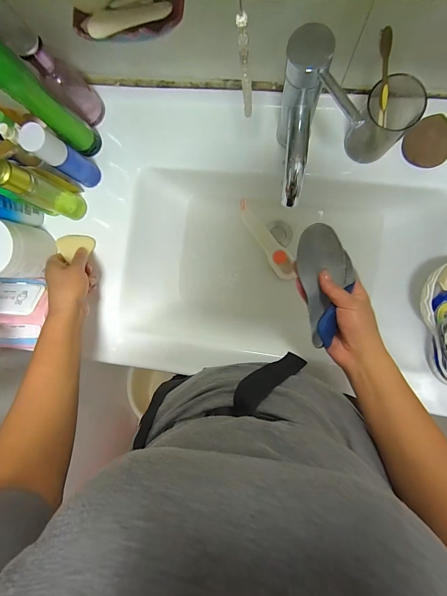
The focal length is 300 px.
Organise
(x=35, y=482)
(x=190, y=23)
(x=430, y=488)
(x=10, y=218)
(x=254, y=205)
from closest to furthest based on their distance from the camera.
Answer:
1. (x=430, y=488)
2. (x=35, y=482)
3. (x=190, y=23)
4. (x=10, y=218)
5. (x=254, y=205)

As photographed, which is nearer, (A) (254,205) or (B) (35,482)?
(B) (35,482)

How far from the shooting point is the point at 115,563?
0.500 feet

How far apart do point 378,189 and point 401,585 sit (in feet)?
1.84

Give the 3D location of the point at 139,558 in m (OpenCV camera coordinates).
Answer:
(-0.043, 0.132, 0.153)

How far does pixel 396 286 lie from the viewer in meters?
0.55

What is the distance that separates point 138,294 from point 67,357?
0.609 ft

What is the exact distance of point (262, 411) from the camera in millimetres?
323

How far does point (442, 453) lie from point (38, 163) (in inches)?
24.96

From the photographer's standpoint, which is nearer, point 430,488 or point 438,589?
point 438,589

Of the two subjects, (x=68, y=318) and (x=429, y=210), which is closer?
(x=68, y=318)

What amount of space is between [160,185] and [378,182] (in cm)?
39.2

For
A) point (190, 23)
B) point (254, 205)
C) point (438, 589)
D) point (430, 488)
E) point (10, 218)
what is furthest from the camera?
point (254, 205)

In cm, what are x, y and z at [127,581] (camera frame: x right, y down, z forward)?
(-4.7, 13.8, 14.7)

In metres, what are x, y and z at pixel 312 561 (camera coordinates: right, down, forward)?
(0.044, 0.131, 0.151)

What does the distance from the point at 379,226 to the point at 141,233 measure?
0.44 metres

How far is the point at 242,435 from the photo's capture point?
0.27 m

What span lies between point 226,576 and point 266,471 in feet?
0.20

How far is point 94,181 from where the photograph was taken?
0.52 m

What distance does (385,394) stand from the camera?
13.56 inches

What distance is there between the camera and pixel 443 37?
1.343ft

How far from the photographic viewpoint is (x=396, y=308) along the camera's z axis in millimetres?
549

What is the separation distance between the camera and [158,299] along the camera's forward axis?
59.2 centimetres
